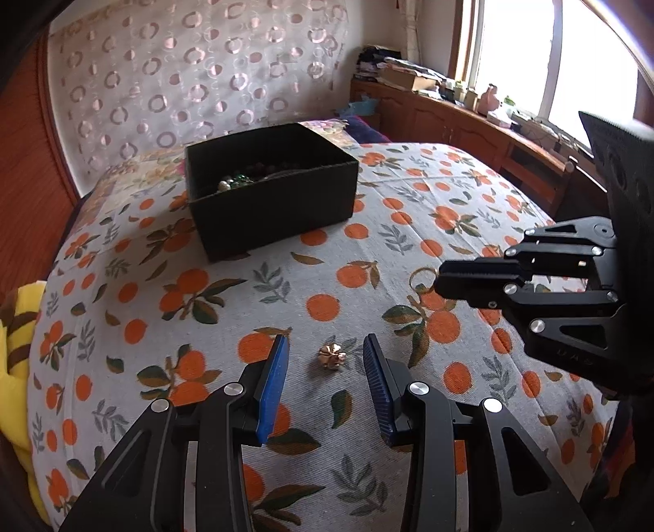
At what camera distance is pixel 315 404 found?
0.121m

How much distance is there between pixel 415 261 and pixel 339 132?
120.9 cm

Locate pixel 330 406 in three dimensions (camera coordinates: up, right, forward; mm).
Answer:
(-68, 2, 121)

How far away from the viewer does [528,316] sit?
3.56 inches

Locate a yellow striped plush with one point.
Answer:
(16, 348)

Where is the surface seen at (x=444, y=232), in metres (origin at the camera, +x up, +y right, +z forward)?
(0.044, 0.111, 0.218)

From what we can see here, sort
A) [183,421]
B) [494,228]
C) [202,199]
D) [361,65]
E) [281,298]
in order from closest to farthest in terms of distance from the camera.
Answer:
1. [183,421]
2. [202,199]
3. [281,298]
4. [494,228]
5. [361,65]

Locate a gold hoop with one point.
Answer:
(421,278)

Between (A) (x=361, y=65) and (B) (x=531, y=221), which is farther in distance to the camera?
(A) (x=361, y=65)

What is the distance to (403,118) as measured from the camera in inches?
57.41

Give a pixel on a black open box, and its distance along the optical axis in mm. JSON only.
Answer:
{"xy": [270, 205], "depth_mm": 168}

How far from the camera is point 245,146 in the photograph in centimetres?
23.2

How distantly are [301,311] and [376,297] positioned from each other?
0.169ft

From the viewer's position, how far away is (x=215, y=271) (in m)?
0.176

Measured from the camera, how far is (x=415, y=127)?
1405 millimetres

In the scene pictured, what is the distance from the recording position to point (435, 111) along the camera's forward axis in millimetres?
1203

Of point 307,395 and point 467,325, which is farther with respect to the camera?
point 467,325

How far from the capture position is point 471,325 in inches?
6.08

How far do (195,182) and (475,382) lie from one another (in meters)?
0.291
